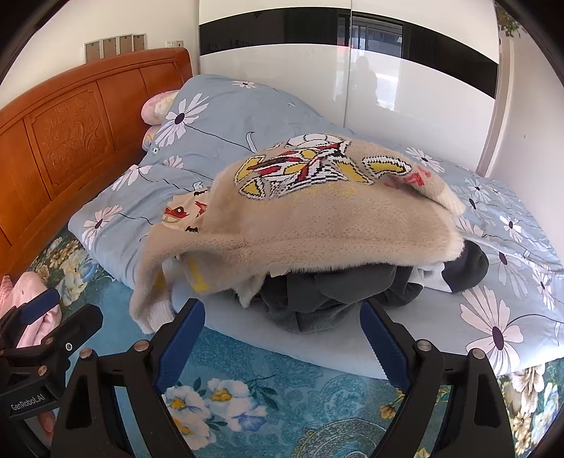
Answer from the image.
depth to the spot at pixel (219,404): 238 mm.
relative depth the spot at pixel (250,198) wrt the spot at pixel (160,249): 52 mm.
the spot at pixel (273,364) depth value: 288 mm.
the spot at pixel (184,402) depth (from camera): 234 mm.
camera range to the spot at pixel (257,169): 284 mm.
